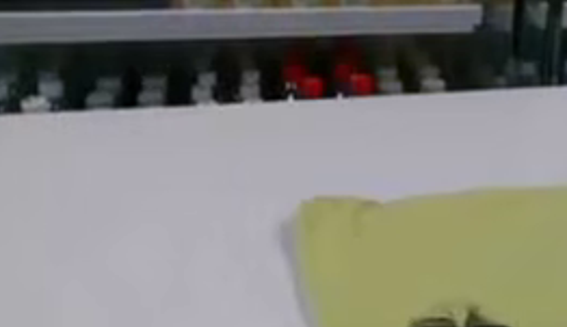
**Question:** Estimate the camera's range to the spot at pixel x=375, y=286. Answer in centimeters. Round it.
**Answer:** 32cm.

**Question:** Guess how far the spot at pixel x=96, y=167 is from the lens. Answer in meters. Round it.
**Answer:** 0.44m.

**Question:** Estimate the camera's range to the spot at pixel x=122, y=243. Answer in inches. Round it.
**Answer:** 14in.

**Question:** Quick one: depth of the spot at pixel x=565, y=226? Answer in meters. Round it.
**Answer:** 0.36m.

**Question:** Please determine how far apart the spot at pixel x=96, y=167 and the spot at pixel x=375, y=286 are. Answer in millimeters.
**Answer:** 195mm.

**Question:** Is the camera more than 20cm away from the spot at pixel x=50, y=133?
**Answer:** Yes.

